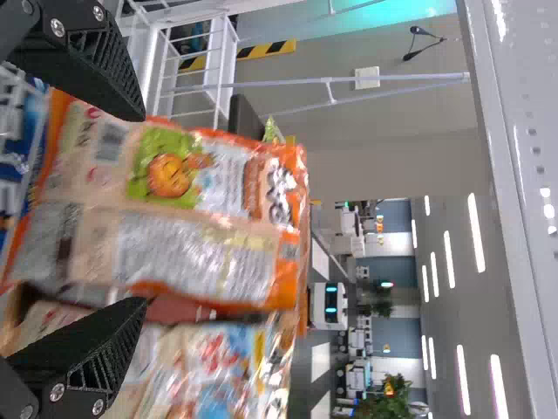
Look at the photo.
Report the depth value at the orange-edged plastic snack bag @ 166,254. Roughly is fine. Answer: About 0.25 meters.
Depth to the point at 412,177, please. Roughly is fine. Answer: About 1.95 meters.
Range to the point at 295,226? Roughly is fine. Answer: About 0.29 meters.
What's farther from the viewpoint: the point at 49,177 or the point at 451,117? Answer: The point at 451,117.
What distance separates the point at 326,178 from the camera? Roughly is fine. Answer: About 1.99 meters.
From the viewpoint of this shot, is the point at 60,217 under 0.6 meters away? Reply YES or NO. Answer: YES.
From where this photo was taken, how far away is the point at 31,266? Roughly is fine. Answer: About 0.23 meters.
